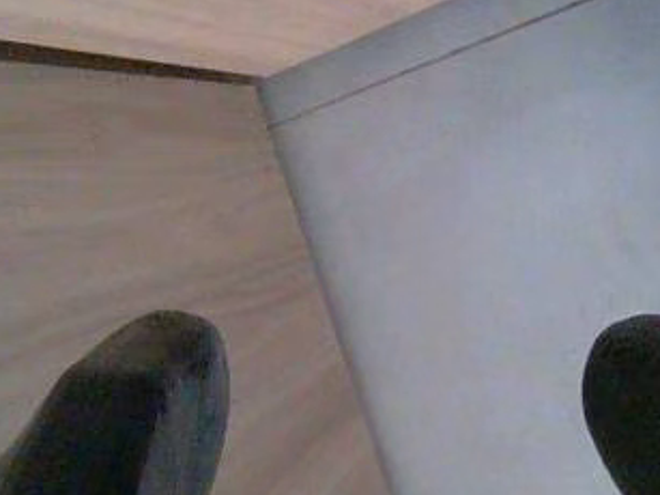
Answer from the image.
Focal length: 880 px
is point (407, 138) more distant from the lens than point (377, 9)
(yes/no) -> Yes.
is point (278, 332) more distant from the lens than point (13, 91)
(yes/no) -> Yes.
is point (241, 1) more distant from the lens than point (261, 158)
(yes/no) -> No.
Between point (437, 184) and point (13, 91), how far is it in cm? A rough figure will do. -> 35cm.
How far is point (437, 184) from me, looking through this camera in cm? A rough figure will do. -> 70cm.
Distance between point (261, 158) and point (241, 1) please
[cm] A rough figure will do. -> 23cm.
